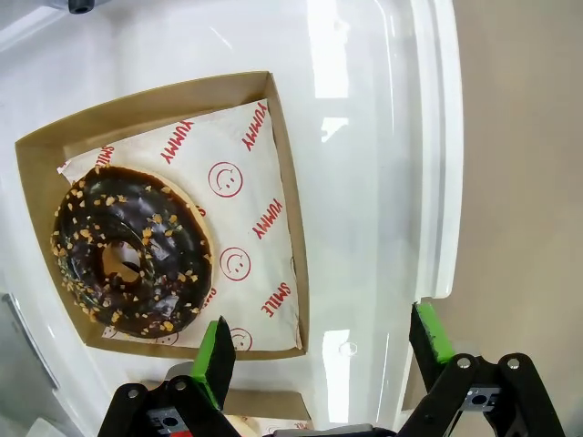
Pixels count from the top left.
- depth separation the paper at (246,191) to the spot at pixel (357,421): 0.053m
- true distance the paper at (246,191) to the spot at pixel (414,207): 0.082m
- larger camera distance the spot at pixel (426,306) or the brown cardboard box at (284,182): the brown cardboard box at (284,182)
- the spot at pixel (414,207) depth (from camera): 0.151m
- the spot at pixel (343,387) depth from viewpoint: 0.202m
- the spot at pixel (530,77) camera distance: 0.136m
